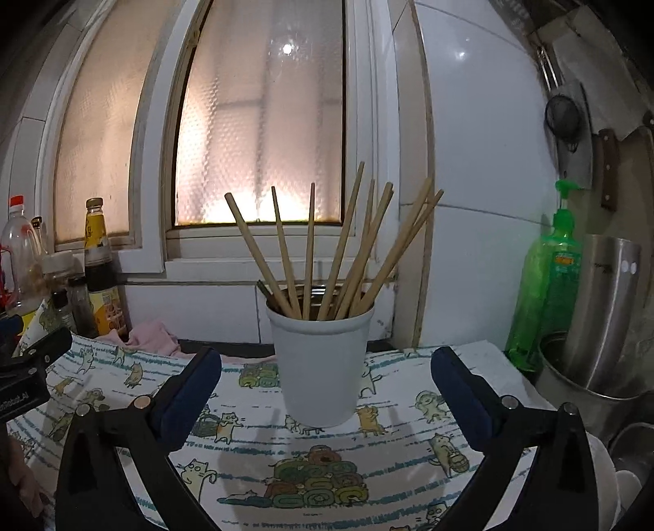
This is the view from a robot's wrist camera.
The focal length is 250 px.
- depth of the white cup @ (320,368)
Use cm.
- 17.6 cm
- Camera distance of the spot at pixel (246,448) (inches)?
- 6.2 in
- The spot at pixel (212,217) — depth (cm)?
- 40.5 cm
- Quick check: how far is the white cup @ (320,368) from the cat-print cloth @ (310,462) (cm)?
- 7.8 cm
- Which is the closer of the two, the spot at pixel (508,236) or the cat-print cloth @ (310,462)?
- the cat-print cloth @ (310,462)
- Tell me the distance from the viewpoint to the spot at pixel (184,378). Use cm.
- 6.8 cm
